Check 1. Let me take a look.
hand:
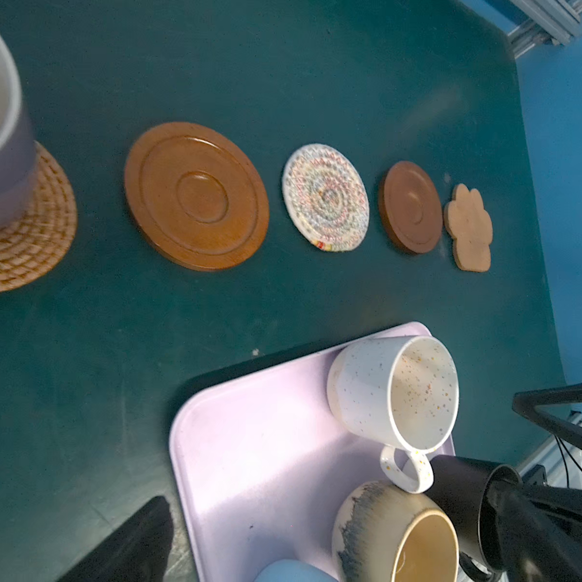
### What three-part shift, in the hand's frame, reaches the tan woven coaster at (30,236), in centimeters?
18.1 cm to the left / 4.2 cm up / 13.9 cm forward.

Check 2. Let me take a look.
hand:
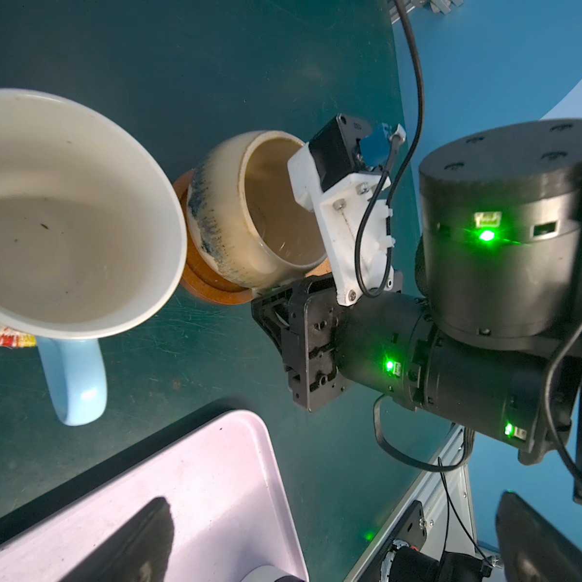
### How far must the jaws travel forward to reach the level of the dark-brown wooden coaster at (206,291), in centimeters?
18.6 cm.

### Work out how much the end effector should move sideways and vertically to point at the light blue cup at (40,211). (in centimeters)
16.6 cm to the left / 5.7 cm up.

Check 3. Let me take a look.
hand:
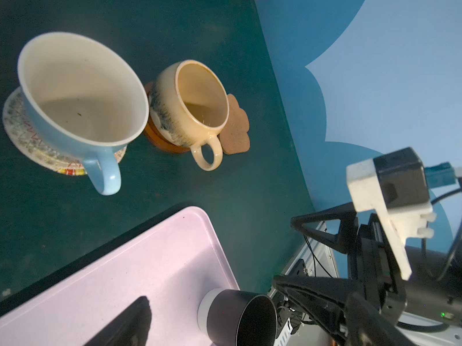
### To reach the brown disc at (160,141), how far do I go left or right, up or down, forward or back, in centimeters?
12.8 cm to the left / 1.9 cm up / 23.2 cm forward.

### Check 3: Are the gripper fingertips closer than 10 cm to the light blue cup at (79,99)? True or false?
False.

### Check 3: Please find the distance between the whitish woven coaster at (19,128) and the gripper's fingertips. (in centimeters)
26.9 cm.

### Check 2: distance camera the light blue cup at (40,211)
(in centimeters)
18.8 cm.

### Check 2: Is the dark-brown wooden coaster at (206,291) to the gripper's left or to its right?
Left.

